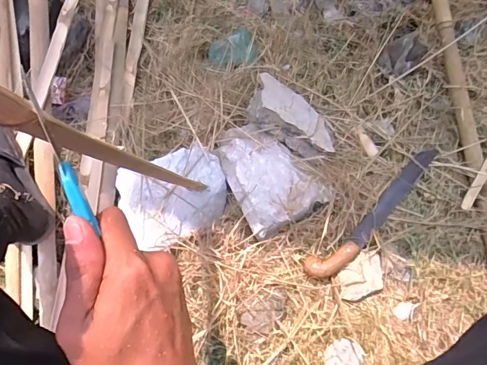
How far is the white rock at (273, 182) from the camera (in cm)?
68.4
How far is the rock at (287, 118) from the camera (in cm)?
72.9
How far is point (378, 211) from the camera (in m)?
0.705
